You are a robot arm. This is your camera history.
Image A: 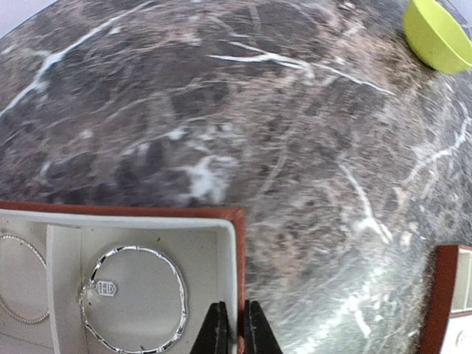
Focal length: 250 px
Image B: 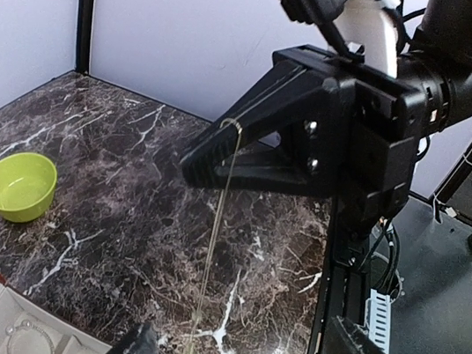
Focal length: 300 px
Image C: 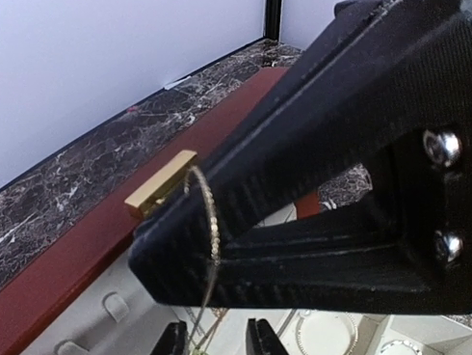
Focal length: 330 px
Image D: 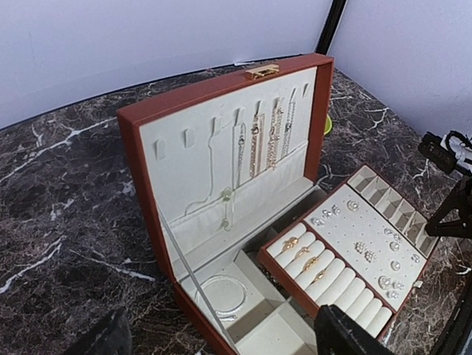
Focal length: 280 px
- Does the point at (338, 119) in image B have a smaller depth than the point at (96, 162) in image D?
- Yep.
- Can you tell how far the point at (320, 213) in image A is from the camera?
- 15.6 centimeters.
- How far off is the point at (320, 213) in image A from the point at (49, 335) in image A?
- 19.1 centimeters.
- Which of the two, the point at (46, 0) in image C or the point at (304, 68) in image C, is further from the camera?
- The point at (46, 0) in image C.
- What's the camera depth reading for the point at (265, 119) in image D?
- 27.1 centimeters.
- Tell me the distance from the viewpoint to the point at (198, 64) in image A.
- 17.0 centimeters.
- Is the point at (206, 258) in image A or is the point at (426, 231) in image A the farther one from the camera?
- The point at (426, 231) in image A.
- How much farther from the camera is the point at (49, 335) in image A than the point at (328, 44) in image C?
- 4.5 centimeters.
